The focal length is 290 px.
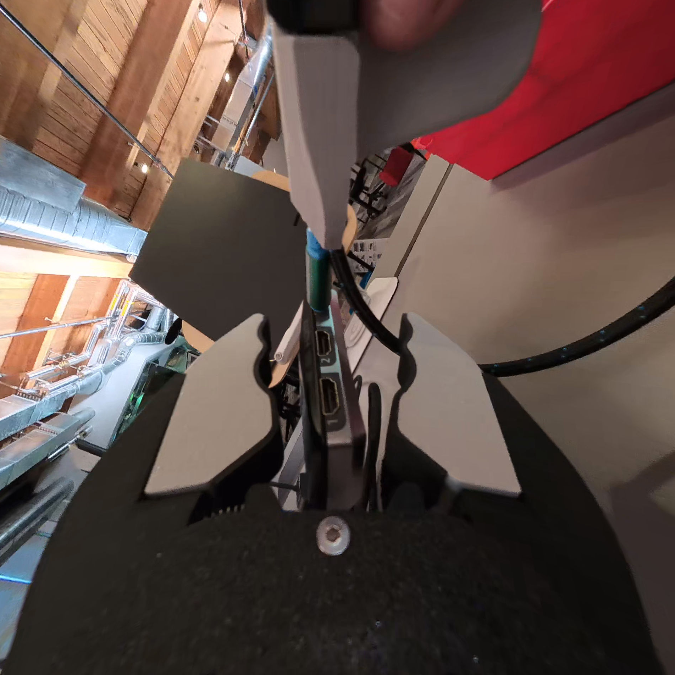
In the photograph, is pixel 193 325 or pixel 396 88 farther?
pixel 193 325

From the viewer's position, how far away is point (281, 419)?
3.517 meters

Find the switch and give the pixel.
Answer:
[331, 409]

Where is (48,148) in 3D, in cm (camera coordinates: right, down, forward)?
(-286.5, -187.0, 284.6)

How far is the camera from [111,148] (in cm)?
331.7

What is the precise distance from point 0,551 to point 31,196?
4778 millimetres

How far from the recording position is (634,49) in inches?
7.05

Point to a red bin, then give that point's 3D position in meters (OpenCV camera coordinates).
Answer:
(587, 88), at (0.186, -0.184, 0.211)

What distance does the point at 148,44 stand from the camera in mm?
3211

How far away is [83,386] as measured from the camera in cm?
420.5

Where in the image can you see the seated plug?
[317,287]

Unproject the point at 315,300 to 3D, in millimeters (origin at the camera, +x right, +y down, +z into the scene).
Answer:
(-9, -16, 121)

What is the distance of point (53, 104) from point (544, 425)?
4370 mm

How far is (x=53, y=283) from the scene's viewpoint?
3.425m

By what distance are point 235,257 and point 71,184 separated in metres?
2.645

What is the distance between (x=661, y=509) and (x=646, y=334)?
82 mm

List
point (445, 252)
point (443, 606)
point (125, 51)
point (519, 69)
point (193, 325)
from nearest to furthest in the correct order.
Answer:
point (443, 606) < point (519, 69) < point (445, 252) < point (193, 325) < point (125, 51)

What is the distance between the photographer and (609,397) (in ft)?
0.485

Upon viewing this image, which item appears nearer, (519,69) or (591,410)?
(519,69)

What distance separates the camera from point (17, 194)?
6.030 ft
